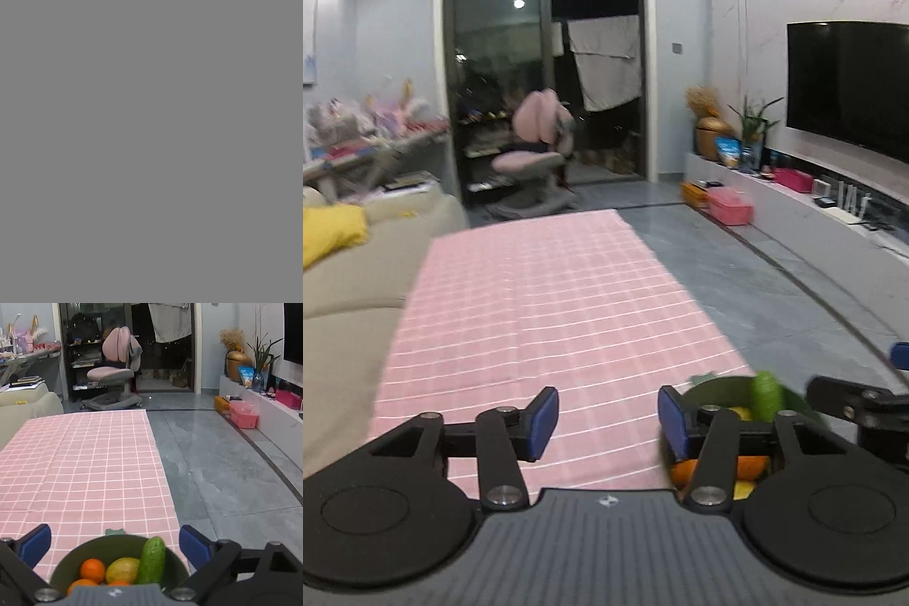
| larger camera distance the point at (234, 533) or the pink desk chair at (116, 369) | the pink desk chair at (116, 369) |
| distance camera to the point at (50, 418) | 108.0 centimeters |
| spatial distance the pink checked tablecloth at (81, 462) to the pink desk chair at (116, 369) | 195.5 centimeters |
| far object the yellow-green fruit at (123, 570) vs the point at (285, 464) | the point at (285, 464) |
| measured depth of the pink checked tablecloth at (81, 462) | 69.5 centimeters |
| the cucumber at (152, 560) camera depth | 29.6 centimeters |
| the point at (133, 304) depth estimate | 293.4 centimeters |
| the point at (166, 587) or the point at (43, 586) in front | the point at (43, 586) |
